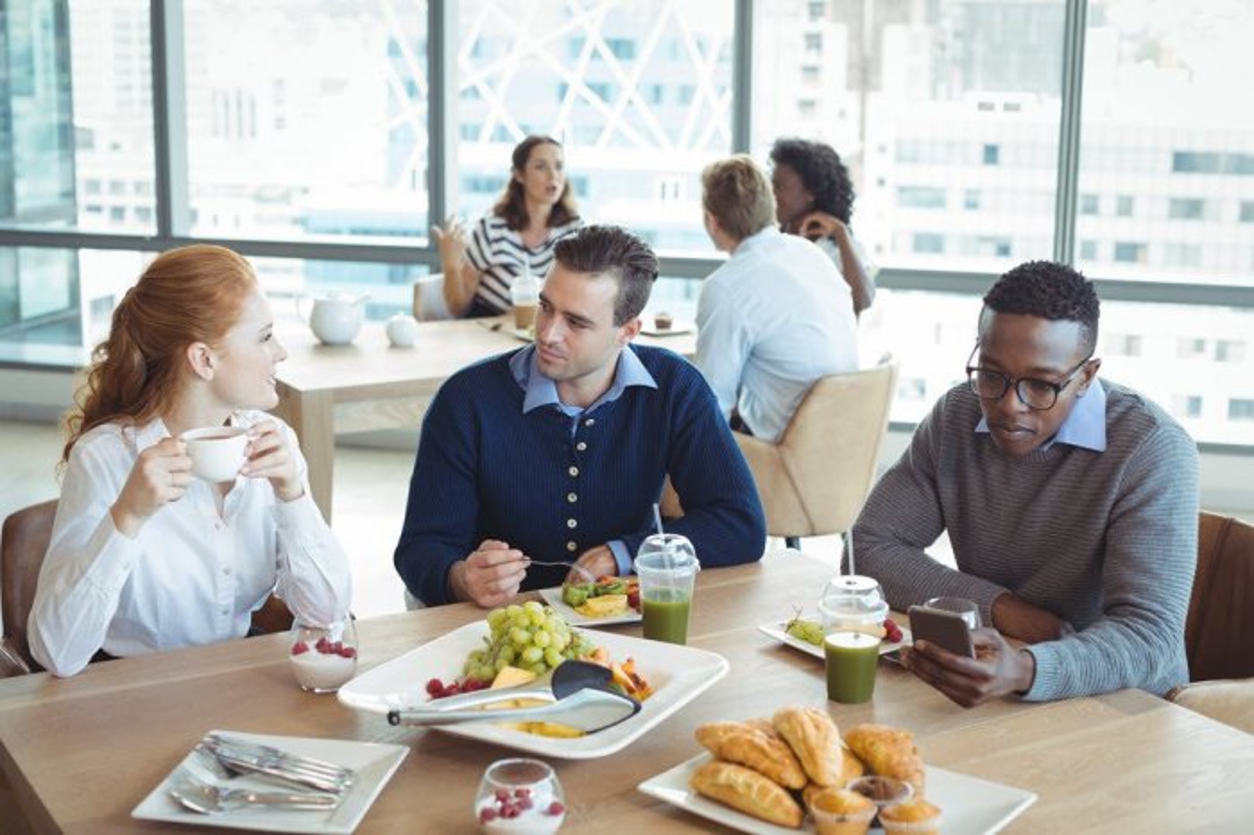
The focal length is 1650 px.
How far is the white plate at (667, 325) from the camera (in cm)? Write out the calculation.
Opposite edges: (641, 325), (693, 325)
Physical size parallel to the image plane ≈ 15.1 cm
Size in pixels = 693 - 641 = 52 px
Depth = focal length × physical size / size in pixels = 1650 × 15.1 / 52 = 479.1 cm
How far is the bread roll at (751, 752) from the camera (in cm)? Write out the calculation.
Opposite edges: (696, 732), (807, 779)
Physical size parallel to the image plane ≈ 12.6 cm
Size in pixels = √((807 - 696)² + (779 - 732)²) = 121 px
Depth = focal length × physical size / size in pixels = 1650 × 12.6 / 121 = 171.8 cm
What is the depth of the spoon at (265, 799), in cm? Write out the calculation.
Opposite edges: (168, 796), (334, 807)
Physical size parallel to the image plane ≈ 17.3 cm
Size in pixels = √((334 - 168)² + (807 - 796)²) = 166 px
Depth = focal length × physical size / size in pixels = 1650 × 17.3 / 166 = 172.0 cm
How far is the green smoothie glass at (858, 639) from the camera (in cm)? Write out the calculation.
Opposite edges: (854, 574), (854, 704)
Physical size parallel to the image plane ≈ 16.2 cm
Size in pixels = 704 - 574 = 130 px
Depth = focal length × physical size / size in pixels = 1650 × 16.2 / 130 = 205.6 cm
